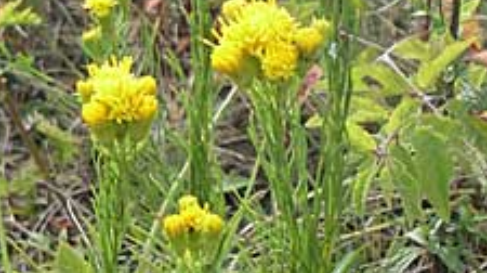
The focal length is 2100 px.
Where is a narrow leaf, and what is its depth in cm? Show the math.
Position in the image: (433, 170)
Opposite edges: (423, 128), (446, 222)
Size in pixels = √((446 − 423)² + (222 − 128)²) = 97 px
True size ≈ 4.0 cm
Distance = focal length × true size ÷ size in pixels = 2100 × 4.0 ÷ 97 = 86.6 cm
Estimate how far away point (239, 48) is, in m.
0.81
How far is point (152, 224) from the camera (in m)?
1.03
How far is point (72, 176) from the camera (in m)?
1.26
